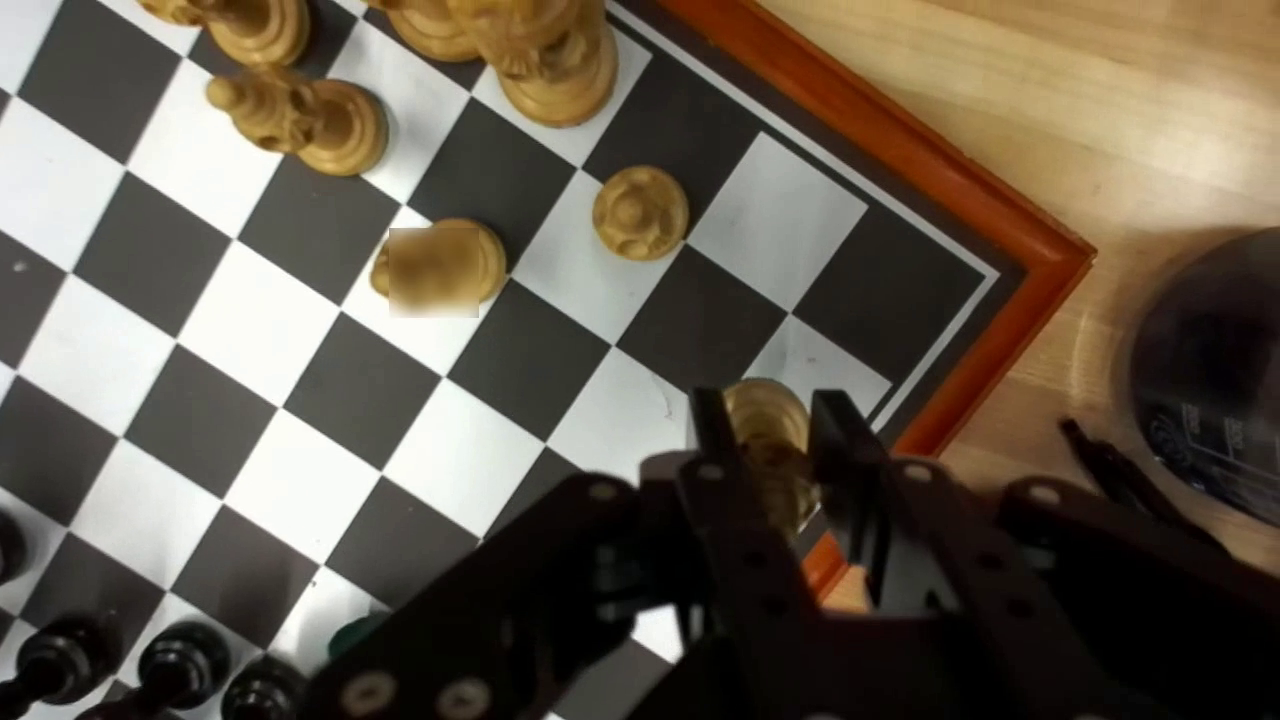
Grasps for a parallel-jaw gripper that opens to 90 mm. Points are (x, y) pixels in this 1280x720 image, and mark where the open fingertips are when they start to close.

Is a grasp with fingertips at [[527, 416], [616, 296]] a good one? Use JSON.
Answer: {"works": false, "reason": "misses"}

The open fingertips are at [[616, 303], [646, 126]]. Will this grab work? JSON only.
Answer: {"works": true}

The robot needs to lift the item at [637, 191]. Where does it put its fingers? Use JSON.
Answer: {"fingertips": [[592, 282], [688, 155]]}

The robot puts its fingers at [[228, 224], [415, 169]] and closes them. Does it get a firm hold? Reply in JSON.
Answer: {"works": false, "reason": "misses"}

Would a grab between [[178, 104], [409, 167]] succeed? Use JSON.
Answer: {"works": true}

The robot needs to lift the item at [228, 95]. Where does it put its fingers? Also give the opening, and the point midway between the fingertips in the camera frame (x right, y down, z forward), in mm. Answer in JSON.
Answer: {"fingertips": [[283, 176], [294, 47]], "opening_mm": 32, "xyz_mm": [-90, -64, 188]}

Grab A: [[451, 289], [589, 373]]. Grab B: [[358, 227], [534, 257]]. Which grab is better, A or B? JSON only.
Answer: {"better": "B", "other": "finger_hits_object"}

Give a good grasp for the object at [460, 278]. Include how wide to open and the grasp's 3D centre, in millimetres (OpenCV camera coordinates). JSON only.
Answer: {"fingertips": [[437, 188], [462, 343]], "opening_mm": 44, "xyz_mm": [-54, -26, 208]}

